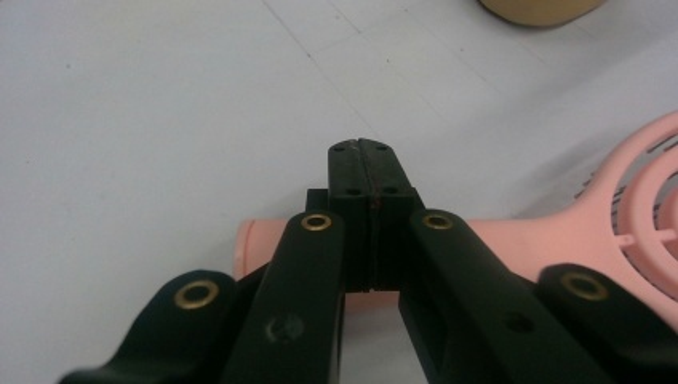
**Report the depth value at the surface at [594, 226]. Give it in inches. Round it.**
Estimated at 4 inches.

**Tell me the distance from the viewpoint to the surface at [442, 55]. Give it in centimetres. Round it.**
Roughly 17 centimetres from the viewpoint.

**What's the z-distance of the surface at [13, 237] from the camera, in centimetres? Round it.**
14 centimetres, roughly.

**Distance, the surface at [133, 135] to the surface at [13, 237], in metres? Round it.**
Somewhere around 0.06 metres.

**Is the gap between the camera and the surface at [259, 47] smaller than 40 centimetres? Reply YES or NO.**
YES

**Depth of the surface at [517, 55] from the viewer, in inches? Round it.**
It's roughly 7 inches from the lens.

